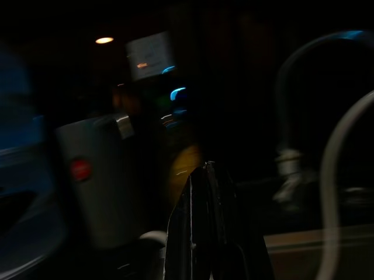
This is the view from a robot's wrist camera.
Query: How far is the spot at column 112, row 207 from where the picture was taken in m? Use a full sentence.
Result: From the lens, the spot at column 112, row 207 is about 0.423 m away.
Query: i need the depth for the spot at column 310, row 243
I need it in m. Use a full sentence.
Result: Measured from the camera, the spot at column 310, row 243 is 0.380 m away.
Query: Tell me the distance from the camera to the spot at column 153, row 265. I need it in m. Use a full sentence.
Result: The distance from the camera to the spot at column 153, row 265 is 0.392 m.
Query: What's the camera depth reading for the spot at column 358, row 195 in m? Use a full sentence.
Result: As far as I can tell, the spot at column 358, row 195 is 0.418 m from the camera.
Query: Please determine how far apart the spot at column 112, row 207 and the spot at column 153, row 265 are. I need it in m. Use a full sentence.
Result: The real-world distance between the spot at column 112, row 207 and the spot at column 153, row 265 is approximately 0.122 m.
